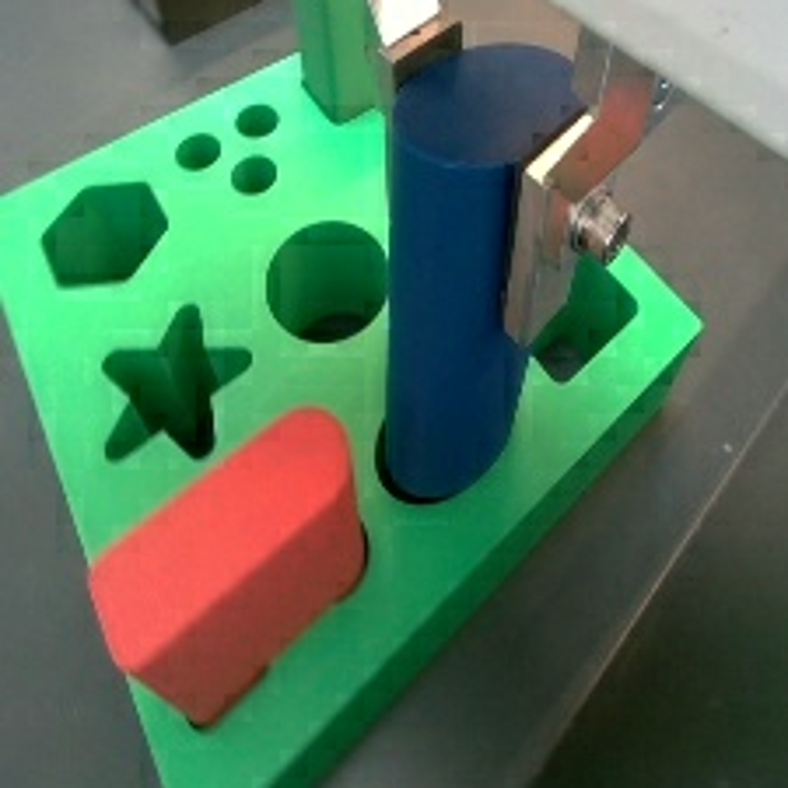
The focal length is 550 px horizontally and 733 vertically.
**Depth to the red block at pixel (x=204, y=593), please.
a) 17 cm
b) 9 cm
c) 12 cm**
c

